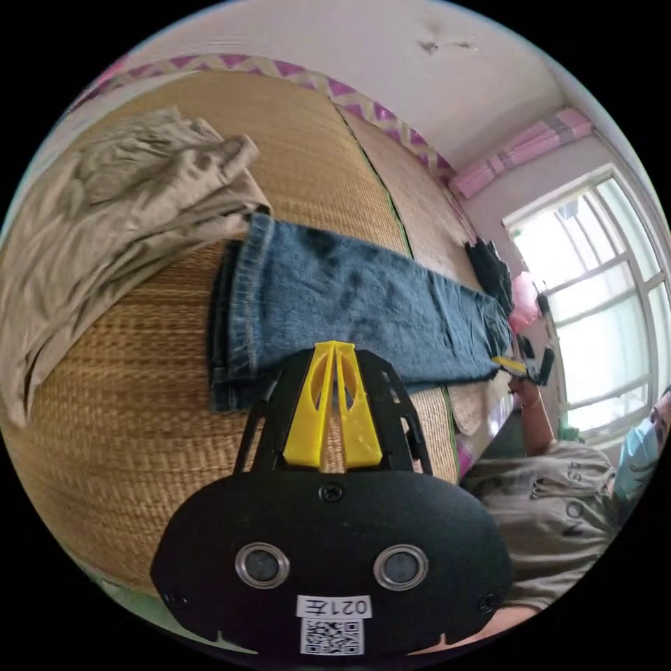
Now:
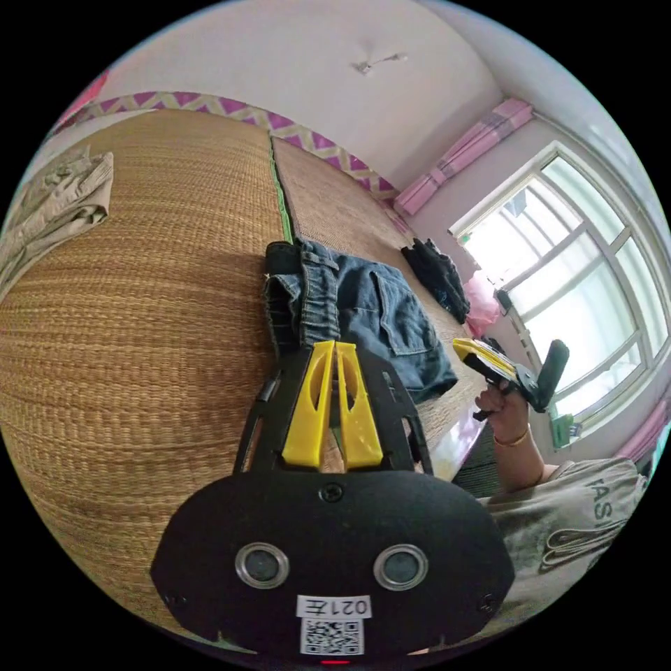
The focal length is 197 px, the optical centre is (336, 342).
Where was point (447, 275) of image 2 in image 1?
[503, 280]
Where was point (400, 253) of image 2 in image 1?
[464, 250]
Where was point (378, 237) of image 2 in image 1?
[449, 234]
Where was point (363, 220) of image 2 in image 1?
[435, 214]
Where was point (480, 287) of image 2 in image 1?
[525, 288]
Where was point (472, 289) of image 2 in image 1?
[518, 288]
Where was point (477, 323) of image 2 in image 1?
[516, 321]
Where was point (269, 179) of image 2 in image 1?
[368, 171]
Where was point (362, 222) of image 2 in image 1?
[436, 217]
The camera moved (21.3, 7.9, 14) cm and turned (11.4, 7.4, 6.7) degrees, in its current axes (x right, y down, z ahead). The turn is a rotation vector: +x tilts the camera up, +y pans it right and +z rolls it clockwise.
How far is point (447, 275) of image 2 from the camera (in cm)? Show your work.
In image 1: (503, 280)
Lens distortion: too large to triangulate
Depth by eye ≈ 96.8 cm
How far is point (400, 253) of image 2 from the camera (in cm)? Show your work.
In image 1: (464, 250)
Lens distortion: too large to triangulate
Depth by eye ≈ 103.4 cm
